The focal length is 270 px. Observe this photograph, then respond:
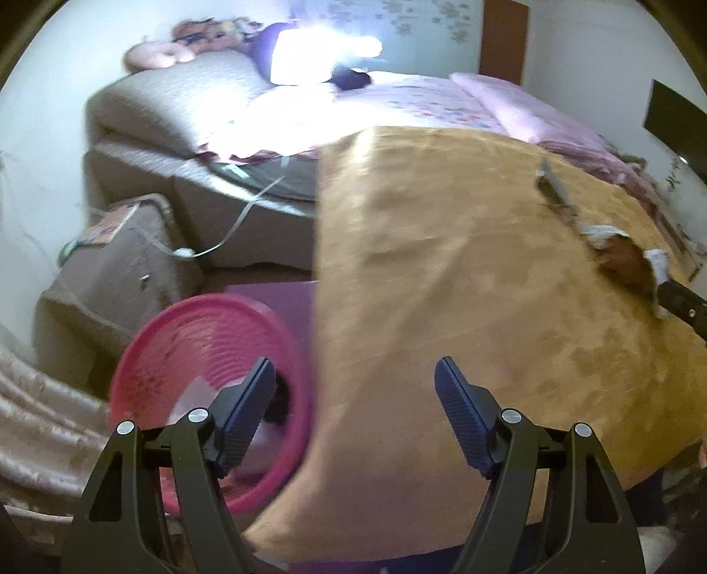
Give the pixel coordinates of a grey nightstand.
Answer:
(115, 265)

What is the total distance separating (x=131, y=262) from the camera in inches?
23.06

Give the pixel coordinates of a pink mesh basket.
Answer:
(186, 336)

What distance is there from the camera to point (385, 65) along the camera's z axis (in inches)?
98.39

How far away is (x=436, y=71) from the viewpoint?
2.46 meters

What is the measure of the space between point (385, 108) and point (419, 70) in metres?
2.70

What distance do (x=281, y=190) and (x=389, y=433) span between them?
2.556 ft

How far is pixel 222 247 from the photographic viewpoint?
2.915 feet

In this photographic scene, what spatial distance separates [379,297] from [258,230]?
756mm

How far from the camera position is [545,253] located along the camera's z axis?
7.82 inches

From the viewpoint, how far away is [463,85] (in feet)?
4.40

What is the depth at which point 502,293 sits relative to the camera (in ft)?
0.56

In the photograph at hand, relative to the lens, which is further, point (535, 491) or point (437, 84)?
point (437, 84)

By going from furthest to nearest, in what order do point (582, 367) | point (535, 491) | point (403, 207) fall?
point (403, 207), point (582, 367), point (535, 491)

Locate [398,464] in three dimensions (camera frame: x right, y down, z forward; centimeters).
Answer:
(2.2, 8.2, 11.2)

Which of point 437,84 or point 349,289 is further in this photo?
point 437,84

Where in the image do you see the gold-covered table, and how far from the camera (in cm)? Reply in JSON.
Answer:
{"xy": [464, 283], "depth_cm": 17.7}

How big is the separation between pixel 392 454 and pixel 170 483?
20.6cm

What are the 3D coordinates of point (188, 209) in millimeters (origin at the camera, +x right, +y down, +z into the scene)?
(-548, -281, 752)

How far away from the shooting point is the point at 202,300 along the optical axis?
0.794 ft
